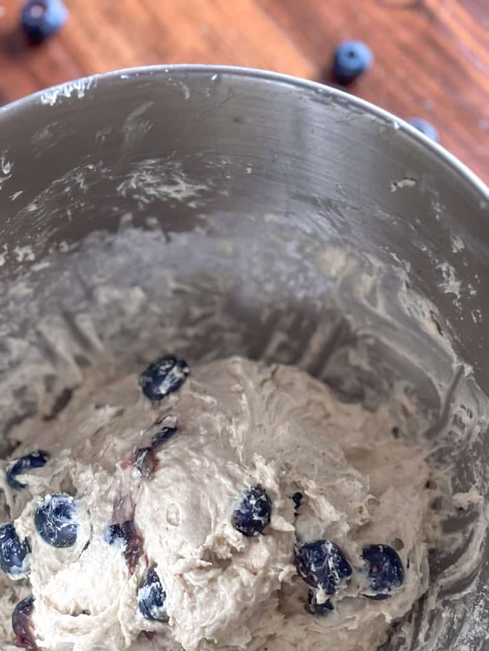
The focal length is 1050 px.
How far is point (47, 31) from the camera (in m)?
0.367
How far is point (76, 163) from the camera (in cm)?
29.4
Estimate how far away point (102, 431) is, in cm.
32.4
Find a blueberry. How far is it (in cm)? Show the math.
Position in the image: (322, 565)
Endpoints: (298, 547), (342, 580)
Size in pixels = sqrt((342 - 298)^2 + (580 - 547)^2) = 55 px
Physical size: about 1.5 cm
Depth = focal length * physical size / size in pixels = 1050 * 1.5 / 55 = 28.6 cm
